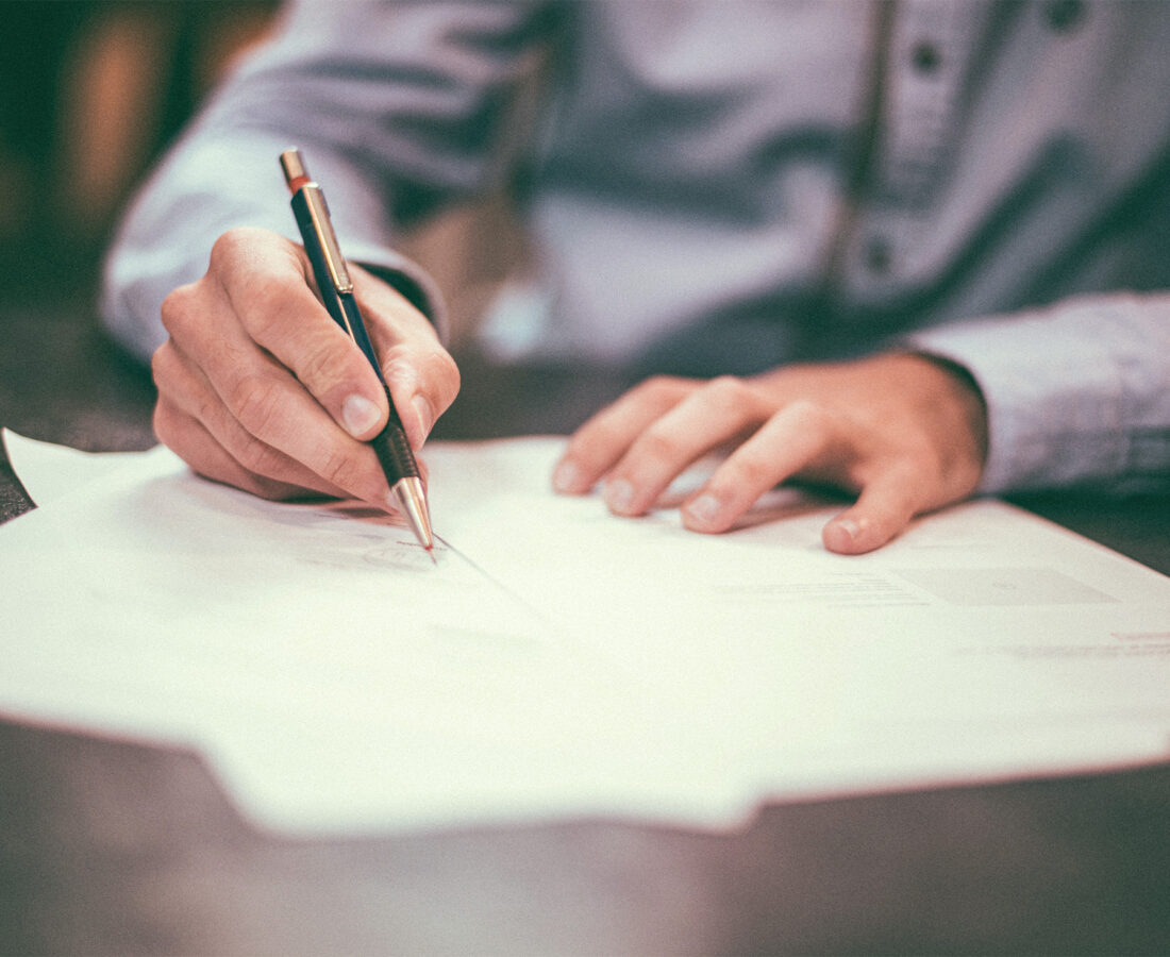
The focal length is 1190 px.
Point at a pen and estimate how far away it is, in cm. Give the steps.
Location: (354, 328)
Edge pixels: (288, 152), (432, 559)
Span in the image = √((432 − 288)² + (559 − 152)²) = 432 px
Physical span ≈ 13.0 cm
Distance from the camera = focal length × physical span / span in the image = 1190 × 13.0 / 432 = 35.8 cm
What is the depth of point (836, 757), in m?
0.25
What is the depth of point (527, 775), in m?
0.24
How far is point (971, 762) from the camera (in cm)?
25.4
